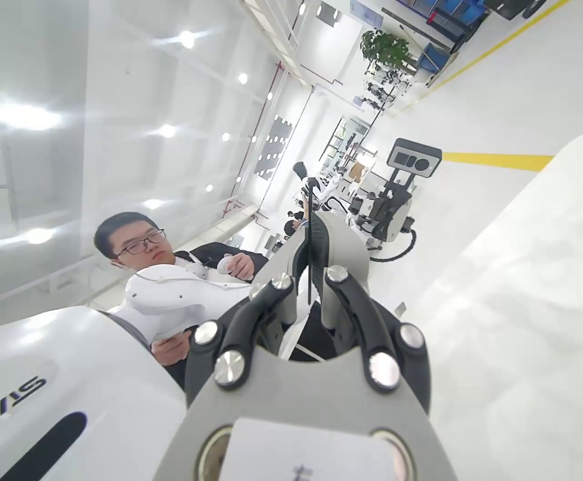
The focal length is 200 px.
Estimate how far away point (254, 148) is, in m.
7.534
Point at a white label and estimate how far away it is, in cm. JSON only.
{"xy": [309, 449], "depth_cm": 4.5}
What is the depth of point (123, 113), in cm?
377.5
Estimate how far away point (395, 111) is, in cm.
602.2
